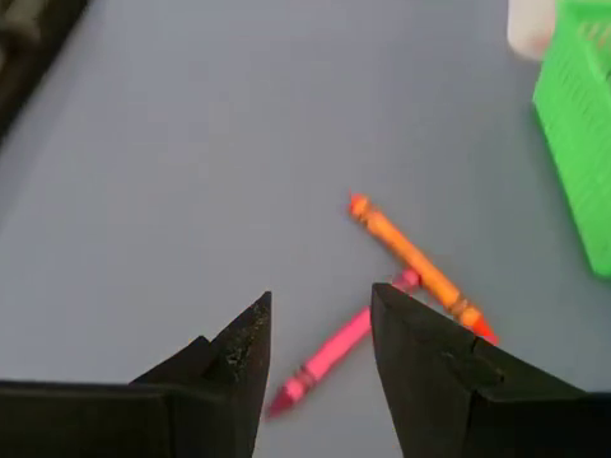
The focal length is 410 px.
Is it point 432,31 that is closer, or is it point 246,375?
point 246,375

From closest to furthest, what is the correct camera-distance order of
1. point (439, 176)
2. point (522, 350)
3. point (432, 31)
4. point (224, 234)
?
point (522, 350) → point (224, 234) → point (439, 176) → point (432, 31)

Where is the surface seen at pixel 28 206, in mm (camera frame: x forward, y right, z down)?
(212, -150, -12)

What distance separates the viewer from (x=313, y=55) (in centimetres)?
28.9

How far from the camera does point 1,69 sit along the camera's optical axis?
0.25 metres

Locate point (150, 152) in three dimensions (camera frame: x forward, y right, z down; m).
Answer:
(0.235, -0.091, -0.045)

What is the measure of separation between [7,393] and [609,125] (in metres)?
0.22

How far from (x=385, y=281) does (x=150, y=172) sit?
0.461 ft

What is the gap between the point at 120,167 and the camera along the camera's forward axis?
9.00 inches

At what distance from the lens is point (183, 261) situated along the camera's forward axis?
0.20m

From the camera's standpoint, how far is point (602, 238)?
18.8cm

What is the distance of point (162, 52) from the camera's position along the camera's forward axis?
286 millimetres

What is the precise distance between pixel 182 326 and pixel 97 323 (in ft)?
0.13

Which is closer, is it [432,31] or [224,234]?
[224,234]

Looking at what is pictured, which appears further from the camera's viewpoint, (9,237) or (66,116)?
(66,116)

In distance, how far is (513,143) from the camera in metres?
0.25

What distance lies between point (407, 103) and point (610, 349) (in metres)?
0.17

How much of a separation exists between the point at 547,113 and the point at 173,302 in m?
0.22

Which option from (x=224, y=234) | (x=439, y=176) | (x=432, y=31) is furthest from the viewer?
(x=432, y=31)

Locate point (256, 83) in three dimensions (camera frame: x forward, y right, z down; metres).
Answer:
(0.272, -0.033, -0.096)

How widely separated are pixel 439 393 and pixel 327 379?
0.11 metres

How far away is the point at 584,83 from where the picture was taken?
0.20 meters

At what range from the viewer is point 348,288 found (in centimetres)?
19.4
